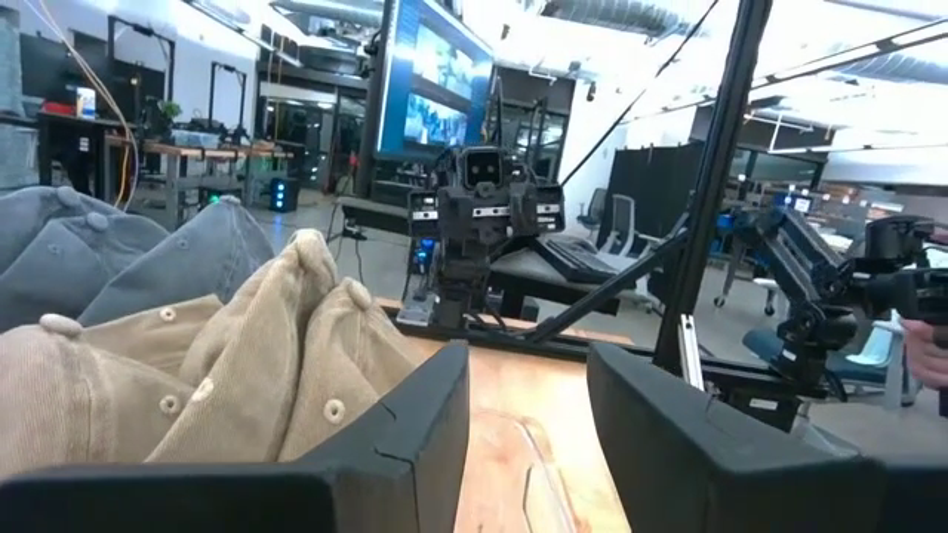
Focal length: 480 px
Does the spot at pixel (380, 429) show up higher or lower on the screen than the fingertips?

Lower

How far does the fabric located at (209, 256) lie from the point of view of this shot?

Roughly 33.2 cm

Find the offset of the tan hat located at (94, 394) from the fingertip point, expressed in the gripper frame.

Left 15.5 cm; down 5.0 cm; forward 5.6 cm

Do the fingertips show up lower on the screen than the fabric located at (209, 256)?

Yes

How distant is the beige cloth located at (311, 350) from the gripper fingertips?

Roughly 10.8 cm

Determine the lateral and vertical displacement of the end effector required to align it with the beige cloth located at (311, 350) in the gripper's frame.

Left 7.5 cm; down 3.7 cm

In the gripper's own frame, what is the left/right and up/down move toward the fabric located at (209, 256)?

Left 19.8 cm; down 4.8 cm

